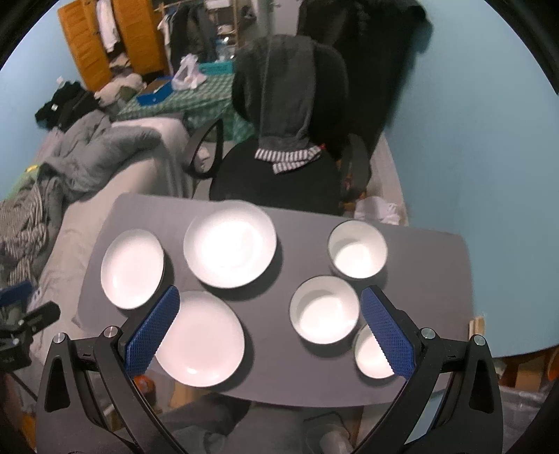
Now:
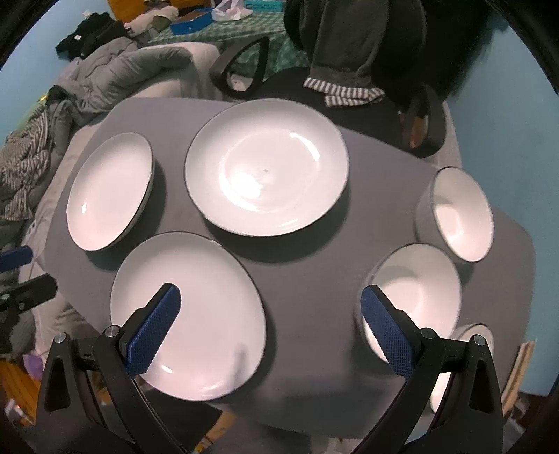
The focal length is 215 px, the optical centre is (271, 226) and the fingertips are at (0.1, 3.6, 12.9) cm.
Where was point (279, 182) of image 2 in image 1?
[239, 252]
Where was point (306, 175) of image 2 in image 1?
[254, 246]
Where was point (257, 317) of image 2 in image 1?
[238, 332]
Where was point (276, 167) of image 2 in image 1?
[236, 244]
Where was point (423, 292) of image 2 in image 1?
[340, 303]
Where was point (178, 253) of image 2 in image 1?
[188, 303]
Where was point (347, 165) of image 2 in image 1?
[275, 237]
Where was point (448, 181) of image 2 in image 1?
[350, 228]
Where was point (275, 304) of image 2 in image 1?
[249, 324]
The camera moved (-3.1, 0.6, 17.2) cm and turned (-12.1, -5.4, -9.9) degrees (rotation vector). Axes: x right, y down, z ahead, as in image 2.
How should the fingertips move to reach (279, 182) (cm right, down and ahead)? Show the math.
Same point in image 1: (239, 252)
Lens distortion: small
Without the rotation = (239, 252) rotated by (12.1, 5.4, 9.9) degrees = (259, 202)
Shift in x = 259 − 279 = -20 px
Pixels from centre = 259 − 271 = -12 px
Depth = (focal length × move right − pixels from centre × move ahead) ÷ shift = (215 × (-3.1) − (-12) × 17.2) ÷ (-20) = (-666.5 − (-206.4)) ÷ (-20) = -460.1 ÷ (-20) = 23.0 cm
Right of the camera = (x − centre x) × depth ÷ focal length = (279 − 271) × 23.0 ÷ 215 = 0.9 cm
Down from the camera = (y − centre y) × depth ÷ focal length = (182 − 226) × 23.0 ÷ 215 = -4.7 cm
Offset = (right, down, depth) − fingertips = (0.9, -4.7, 23.0) − (0.1, 3.6, 12.9) = (0.8, -8.3, 10.1) cm
Would closing now pinch that exact spot? no
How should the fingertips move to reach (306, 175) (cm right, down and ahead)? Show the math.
Same point in image 1: (254, 246)
Lens distortion: small
Without the rotation = (254, 246) rotated by (12.1, 5.4, 9.9) degrees = (275, 199)
Shift in x = 275 − 306 = -31 px
Pixels from centre = 275 − 271 = 4 px
Depth = (focal length × move right − pixels from centre × move ahead) ÷ shift = (215 × (-3.1) − 4 × 17.2) ÷ (-31) = (-666.5 − 68.8) ÷ (-31) = -735.3 ÷ (-31) = 23.7 cm
Right of the camera ≈ 4.0 cm
Down from the camera ≈ -5.8 cm
Offset = (right, down, depth) − fingertips = (4.0, -5.8, 23.7) − (0.1, 3.6, 12.9) = (3.9, -9.4, 10.8) cm
Would closing now pinch that exact spot? no
